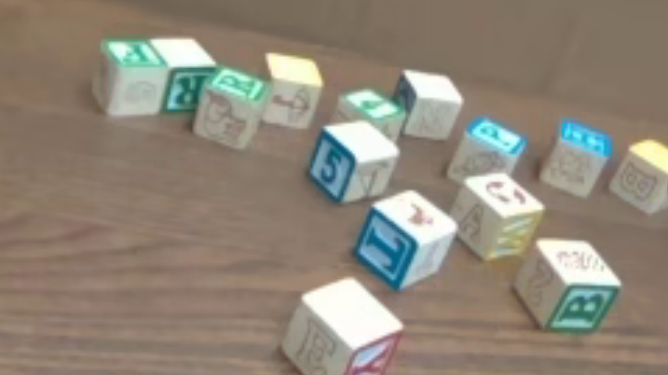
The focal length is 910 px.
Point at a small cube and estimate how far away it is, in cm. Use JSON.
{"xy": [342, 342], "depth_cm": 33.5}
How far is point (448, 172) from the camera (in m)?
0.521
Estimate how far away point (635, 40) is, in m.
0.650
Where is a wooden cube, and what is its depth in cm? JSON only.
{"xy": [409, 230], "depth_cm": 40.8}
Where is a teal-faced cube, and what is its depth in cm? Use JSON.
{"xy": [236, 93], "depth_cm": 47.9}
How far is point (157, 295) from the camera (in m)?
0.376
